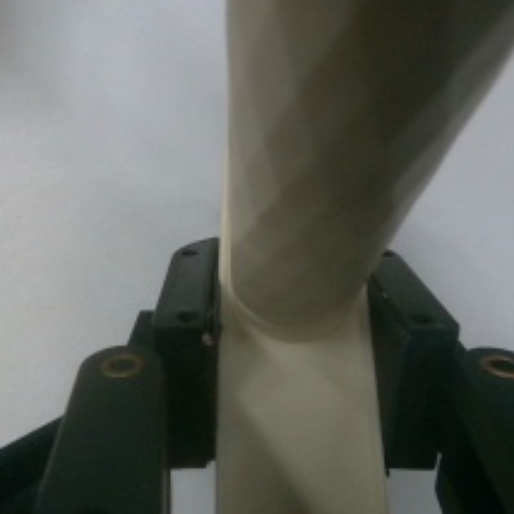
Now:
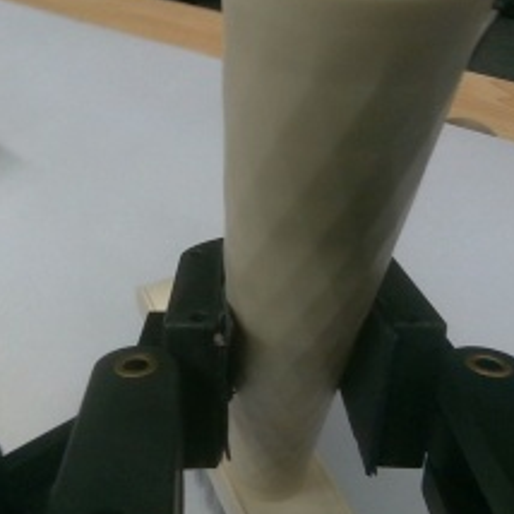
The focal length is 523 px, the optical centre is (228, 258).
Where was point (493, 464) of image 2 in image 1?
on the gripper
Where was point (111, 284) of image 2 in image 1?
[180, 110]
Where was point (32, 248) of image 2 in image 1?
[86, 44]
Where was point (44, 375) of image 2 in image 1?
[78, 202]
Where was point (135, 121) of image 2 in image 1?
out of view
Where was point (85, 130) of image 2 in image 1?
out of view
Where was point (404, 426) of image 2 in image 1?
on the gripper
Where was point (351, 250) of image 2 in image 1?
on the gripper
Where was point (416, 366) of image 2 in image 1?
on the gripper
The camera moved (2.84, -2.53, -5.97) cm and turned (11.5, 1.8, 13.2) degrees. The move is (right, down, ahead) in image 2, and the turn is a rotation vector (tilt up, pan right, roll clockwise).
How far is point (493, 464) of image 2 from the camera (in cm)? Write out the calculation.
Match in image 1: it moves with the camera, so can't triangulate
Estimated depth ~ 5.6 cm
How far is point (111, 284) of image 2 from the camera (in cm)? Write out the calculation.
Match in image 1: (180, 110)
Lens distortion: small
Without the rotation = (180, 110) rotated by (-11.5, -1.8, -13.2) degrees = (146, 234)
Disparity in y = 234 - 284 = -50 px
Pixels from centre = 234 - 258 = -24 px
Depth = (focal length * move down - pixels from centre * move ahead) / disparity = (523 * (-2.53) - (-24) * (-5.97)) / (-50) = (-1323.19 - 143.28) / (-50) = -1466.47 / (-50) = 29.3 cm
